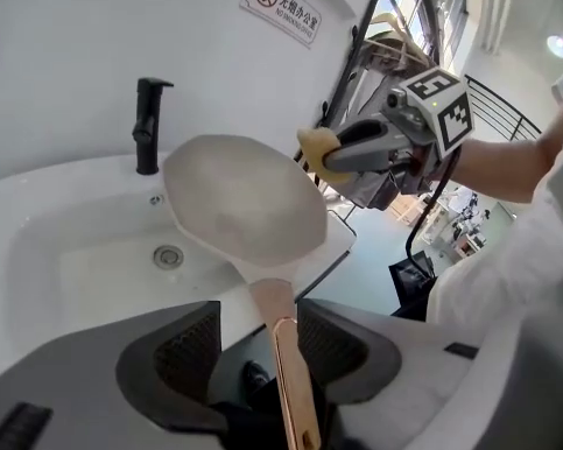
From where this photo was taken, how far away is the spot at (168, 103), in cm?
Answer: around 28.3 cm
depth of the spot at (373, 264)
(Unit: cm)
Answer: around 179.8 cm
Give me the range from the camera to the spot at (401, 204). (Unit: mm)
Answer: around 2886 mm
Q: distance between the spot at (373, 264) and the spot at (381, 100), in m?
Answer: around 1.621 m
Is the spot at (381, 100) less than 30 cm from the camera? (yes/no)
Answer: no
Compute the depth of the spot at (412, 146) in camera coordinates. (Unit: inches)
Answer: around 6.5 in
